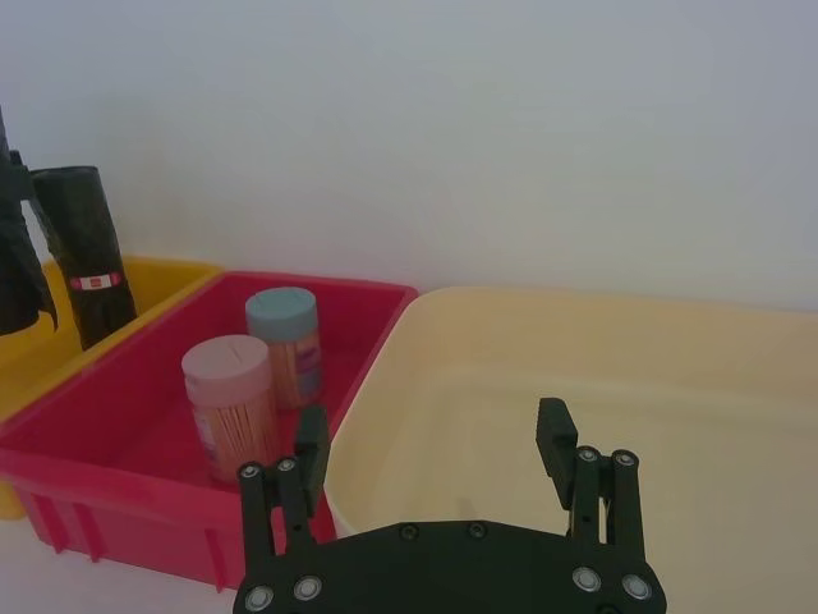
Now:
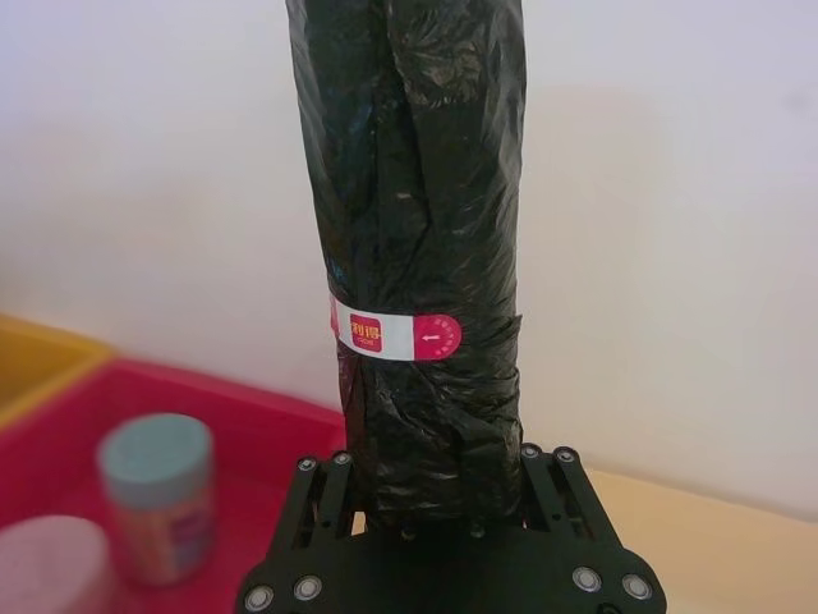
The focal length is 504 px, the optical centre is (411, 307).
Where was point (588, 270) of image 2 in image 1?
[571, 137]
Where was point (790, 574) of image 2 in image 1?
[746, 344]
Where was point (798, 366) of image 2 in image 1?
[729, 182]
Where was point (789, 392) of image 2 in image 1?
[726, 204]
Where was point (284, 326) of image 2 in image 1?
[352, 226]
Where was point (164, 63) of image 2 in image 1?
[249, 35]
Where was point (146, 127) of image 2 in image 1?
[238, 86]
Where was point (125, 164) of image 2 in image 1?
[223, 118]
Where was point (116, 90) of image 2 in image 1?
[215, 62]
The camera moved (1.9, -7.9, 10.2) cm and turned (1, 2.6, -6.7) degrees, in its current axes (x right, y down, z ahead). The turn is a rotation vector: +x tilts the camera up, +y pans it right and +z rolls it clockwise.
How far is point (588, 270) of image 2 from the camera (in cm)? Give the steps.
In image 1: (571, 137)
Lens distortion: small
Without the rotation = (571, 137) rotated by (-1, -2.6, 6.7) degrees = (563, 167)
Shift in y = 167 − 270 = -103 px
Pixels from centre = 167 − 307 = -140 px
Depth = (focal length × move down − pixels from centre × move ahead) ÷ shift = (504 × (-7.9) − (-140) × 10.2) ÷ (-103) = (-3981.6 − (-1428)) ÷ (-103) = -2553.6 ÷ (-103) = 24.8 cm
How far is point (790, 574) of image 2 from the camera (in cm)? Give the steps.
In image 1: (746, 344)
Lens distortion: small
Without the rotation = (746, 344) rotated by (-1, -2.6, 6.7) degrees = (708, 388)
Shift in y = 388 − 574 = -186 px
Pixels from centre = 388 − 307 = 81 px
Depth = (focal length × move down − pixels from centre × move ahead) ÷ shift = (504 × (-7.9) − 81 × 10.2) ÷ (-186) = (-3981.6 − 826.2) ÷ (-186) = -4807.8 ÷ (-186) = 25.8 cm
